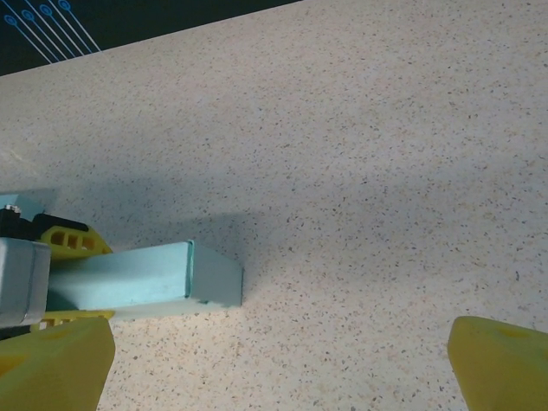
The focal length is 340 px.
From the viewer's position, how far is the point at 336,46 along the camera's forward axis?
1.496ft

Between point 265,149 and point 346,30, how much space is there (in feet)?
0.71

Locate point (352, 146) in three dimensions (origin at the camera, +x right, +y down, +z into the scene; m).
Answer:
(0.086, -0.064, 0.372)

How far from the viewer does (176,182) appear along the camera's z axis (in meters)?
0.41

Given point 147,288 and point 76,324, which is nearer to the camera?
point 76,324

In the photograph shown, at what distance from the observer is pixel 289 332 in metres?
0.30

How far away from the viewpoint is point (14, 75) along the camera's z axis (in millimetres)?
656

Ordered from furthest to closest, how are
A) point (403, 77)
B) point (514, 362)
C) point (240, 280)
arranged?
point (403, 77) → point (240, 280) → point (514, 362)

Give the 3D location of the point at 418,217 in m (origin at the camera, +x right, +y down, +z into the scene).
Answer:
(0.135, 0.011, 0.315)

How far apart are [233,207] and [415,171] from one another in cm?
19.4

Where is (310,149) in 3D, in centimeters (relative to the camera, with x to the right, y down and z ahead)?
(4.1, -6.4, 38.5)

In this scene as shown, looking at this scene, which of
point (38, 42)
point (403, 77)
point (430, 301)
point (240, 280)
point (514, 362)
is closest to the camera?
point (514, 362)

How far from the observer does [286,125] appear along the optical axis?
16.21 inches

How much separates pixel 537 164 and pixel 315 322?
0.820 feet

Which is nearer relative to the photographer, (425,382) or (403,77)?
(425,382)

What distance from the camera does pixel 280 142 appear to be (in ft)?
1.32

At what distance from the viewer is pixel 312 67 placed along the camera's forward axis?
449mm

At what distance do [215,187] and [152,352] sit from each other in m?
0.18

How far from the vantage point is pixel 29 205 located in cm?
43.0

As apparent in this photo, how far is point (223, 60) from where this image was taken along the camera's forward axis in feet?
1.66

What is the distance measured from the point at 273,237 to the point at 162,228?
13.3cm

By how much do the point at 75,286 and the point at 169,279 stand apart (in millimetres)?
76

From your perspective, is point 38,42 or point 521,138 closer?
point 521,138
